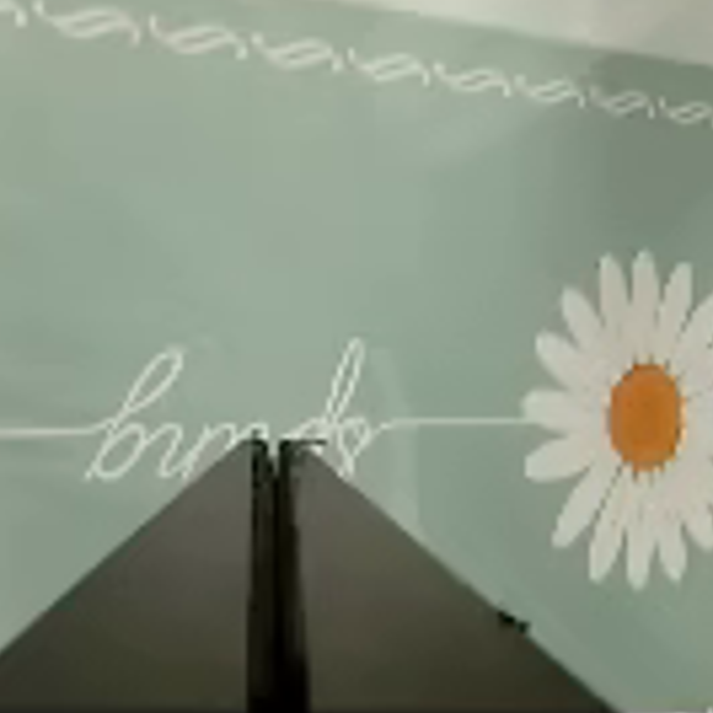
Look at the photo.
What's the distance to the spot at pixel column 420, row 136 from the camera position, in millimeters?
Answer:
427 millimeters
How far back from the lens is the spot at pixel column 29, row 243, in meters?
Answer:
0.351 meters
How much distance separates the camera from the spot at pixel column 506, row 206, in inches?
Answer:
17.6 inches
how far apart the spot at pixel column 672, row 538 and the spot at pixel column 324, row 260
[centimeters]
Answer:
18.4 centimeters
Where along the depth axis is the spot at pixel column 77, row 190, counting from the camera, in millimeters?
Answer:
359 millimeters
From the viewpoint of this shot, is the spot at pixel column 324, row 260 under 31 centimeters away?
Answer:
No
